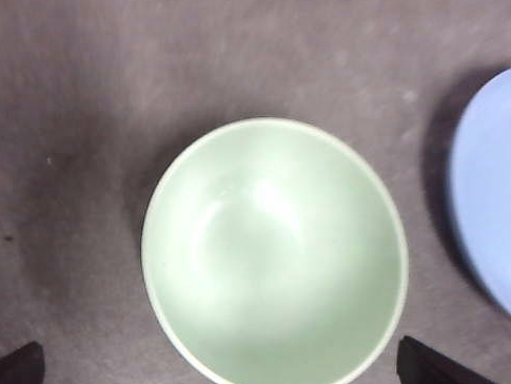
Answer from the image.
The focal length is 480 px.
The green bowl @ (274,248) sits 11.4 inches from the camera.
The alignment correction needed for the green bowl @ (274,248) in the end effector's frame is 1.2 inches right and 1.4 inches down.
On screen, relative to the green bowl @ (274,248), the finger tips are lower.
